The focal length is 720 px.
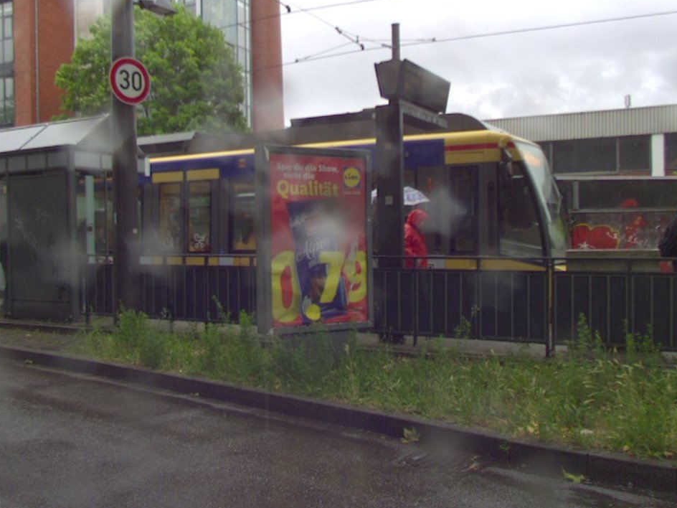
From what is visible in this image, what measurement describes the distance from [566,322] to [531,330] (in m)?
0.34

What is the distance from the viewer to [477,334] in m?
6.95

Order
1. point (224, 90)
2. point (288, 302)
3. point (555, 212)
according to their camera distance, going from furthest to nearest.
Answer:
point (224, 90)
point (555, 212)
point (288, 302)

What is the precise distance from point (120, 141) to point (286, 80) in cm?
496

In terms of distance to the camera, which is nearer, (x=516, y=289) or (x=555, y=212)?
(x=516, y=289)

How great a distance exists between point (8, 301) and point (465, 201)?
725 centimetres

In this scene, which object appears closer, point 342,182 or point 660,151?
point 342,182

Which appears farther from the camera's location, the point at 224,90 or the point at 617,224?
the point at 224,90

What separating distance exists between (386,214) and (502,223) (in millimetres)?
4558

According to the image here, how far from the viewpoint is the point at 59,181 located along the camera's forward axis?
10.2 metres

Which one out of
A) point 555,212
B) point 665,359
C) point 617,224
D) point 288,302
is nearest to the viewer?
point 665,359

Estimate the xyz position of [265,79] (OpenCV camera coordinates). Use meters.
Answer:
(-0.73, -1.69, 7.05)

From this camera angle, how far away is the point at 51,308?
10408 mm

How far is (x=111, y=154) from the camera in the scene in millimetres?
10918

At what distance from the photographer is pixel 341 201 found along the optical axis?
7.49 meters

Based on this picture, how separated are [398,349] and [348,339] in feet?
1.84

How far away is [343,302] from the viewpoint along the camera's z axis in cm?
753

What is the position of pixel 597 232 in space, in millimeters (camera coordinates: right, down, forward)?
(5791, -477, 16645)

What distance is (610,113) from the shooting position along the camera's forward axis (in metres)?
22.3

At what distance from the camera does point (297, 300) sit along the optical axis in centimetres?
726

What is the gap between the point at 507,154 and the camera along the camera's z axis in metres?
10.3

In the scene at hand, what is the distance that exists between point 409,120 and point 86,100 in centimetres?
2555

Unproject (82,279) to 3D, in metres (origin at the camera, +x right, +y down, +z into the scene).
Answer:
(-3.73, 0.36, 10.18)
